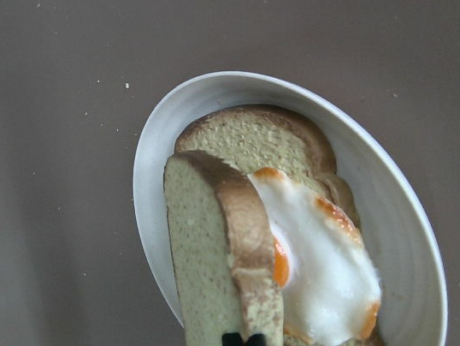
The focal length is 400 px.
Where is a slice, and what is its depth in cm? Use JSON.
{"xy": [221, 235], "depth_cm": 11.5}
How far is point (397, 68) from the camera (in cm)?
16.9
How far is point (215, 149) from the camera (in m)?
0.23
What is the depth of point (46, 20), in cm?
36.7
